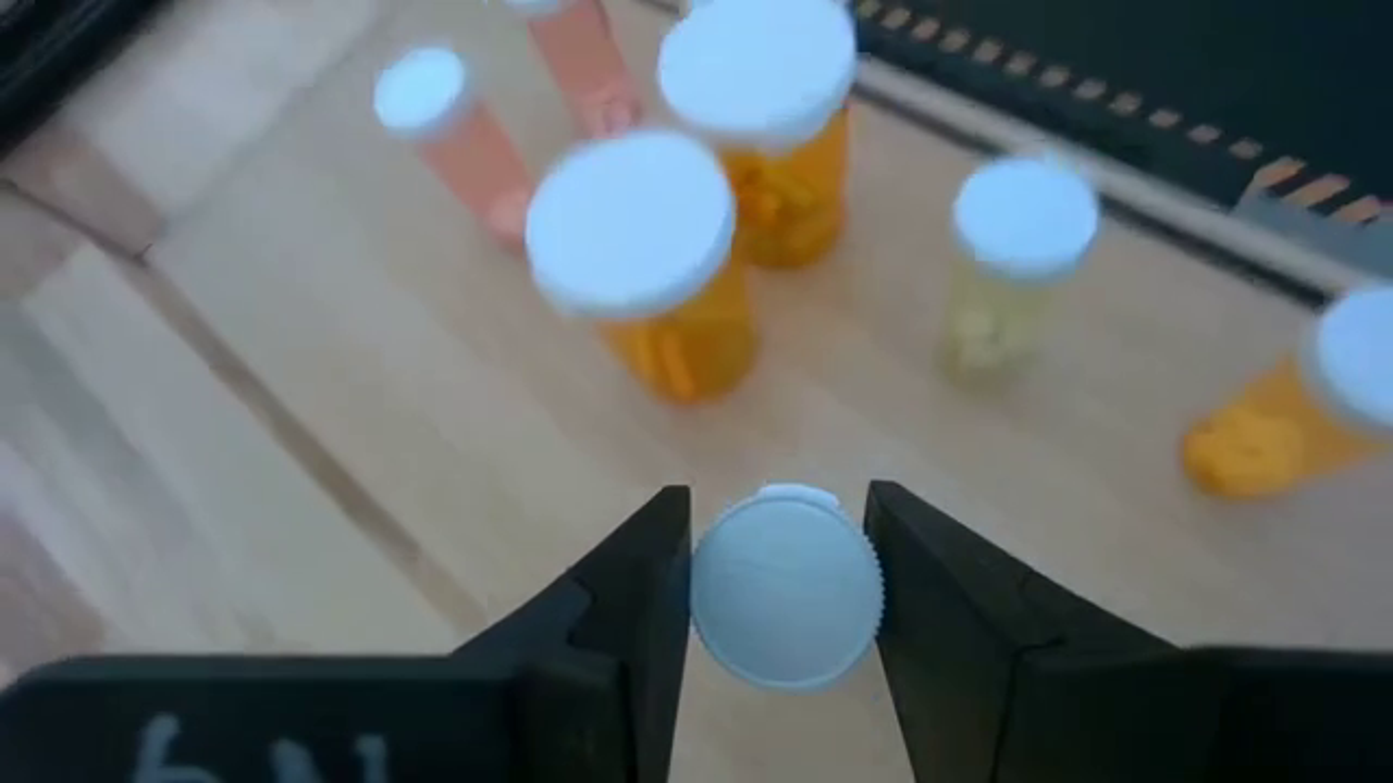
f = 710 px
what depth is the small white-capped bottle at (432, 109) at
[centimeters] About 18.0 cm
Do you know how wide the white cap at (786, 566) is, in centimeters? About 2.5 cm
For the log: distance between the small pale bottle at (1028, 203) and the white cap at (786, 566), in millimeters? About 92 mm
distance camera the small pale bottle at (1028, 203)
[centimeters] About 13.7 cm
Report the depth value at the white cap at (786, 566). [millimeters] About 90 mm
